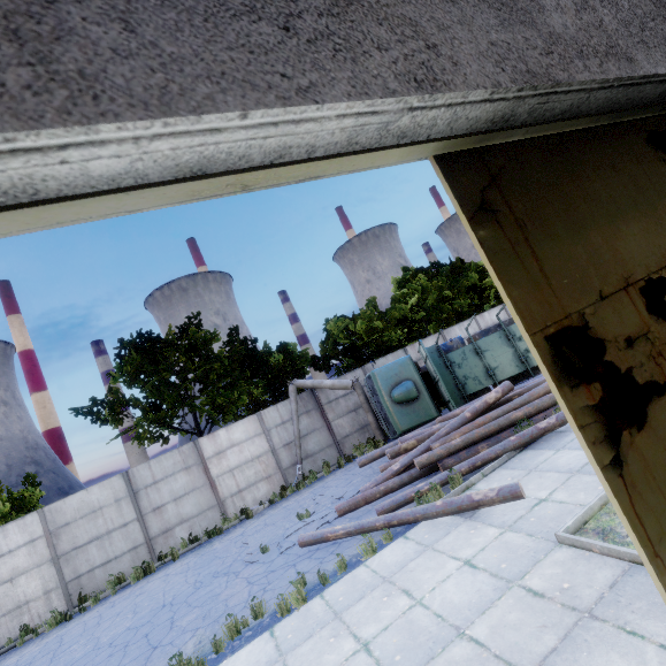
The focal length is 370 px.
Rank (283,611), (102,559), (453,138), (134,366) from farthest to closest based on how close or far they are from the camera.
(134,366) > (102,559) > (283,611) > (453,138)

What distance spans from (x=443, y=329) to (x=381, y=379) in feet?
33.5

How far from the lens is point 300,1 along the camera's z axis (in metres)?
0.93

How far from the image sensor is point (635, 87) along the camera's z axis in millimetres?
1555

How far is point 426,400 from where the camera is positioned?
14.7 m

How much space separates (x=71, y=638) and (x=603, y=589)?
13.2 m

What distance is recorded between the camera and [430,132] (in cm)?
118

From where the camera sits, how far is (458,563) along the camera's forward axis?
5.97 metres

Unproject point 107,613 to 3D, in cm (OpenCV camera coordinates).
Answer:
(-681, 848, 1086)

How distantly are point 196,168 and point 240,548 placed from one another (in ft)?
42.8

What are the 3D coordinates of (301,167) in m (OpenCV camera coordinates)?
(-0.09, -0.45, 1.00)

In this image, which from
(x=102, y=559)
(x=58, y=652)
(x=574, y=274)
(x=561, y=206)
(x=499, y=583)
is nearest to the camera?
(x=574, y=274)

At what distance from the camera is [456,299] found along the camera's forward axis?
26228 mm

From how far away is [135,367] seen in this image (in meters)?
16.2

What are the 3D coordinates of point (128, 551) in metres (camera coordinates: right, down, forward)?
(-7.87, 8.40, 13.86)

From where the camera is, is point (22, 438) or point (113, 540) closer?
point (113, 540)

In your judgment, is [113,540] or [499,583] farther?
[113,540]

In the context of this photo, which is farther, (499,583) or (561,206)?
(499,583)

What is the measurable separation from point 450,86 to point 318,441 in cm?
1756

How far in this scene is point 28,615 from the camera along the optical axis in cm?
1240

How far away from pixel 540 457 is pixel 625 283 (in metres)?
8.57

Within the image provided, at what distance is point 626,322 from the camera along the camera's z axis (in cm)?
135

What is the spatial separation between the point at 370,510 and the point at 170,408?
14.8m
